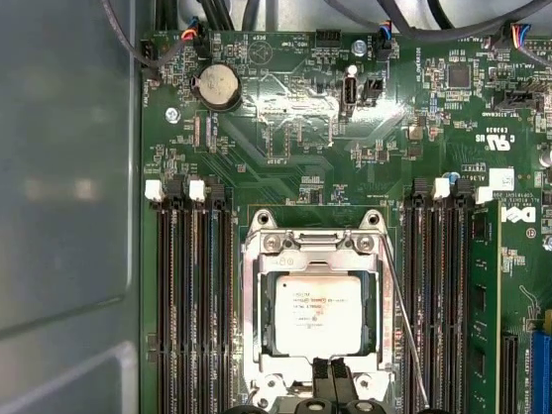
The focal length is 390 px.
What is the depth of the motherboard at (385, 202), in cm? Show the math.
True size ≈ 18.4 cm
Endpoints: (385, 402), (386, 33)
Apparent size = √((386 - 385)² + (402 - 33)²) = 369 px
Depth = focal length × true size / apparent size = 390 × 18.4 / 369 = 19.4 cm
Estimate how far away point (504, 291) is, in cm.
20.5
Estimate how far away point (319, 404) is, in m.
0.120
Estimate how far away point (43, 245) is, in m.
0.131
